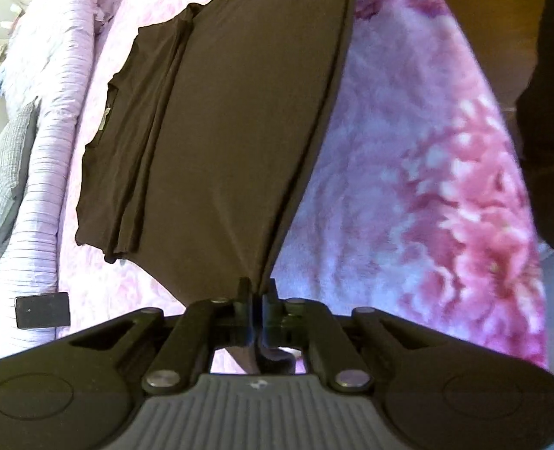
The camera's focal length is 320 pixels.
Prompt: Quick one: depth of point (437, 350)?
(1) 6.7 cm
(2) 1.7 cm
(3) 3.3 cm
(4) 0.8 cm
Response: 1

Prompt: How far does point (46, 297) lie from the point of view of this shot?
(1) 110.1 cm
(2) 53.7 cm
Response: 2

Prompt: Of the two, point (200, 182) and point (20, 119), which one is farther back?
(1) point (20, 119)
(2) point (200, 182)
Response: 1

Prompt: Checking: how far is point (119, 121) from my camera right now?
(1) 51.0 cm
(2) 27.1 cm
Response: 1

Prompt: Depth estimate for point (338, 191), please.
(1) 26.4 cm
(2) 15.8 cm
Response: 1

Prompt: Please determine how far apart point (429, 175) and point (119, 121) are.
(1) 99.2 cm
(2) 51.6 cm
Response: 2

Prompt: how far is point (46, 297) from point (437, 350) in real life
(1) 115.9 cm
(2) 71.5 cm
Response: 2

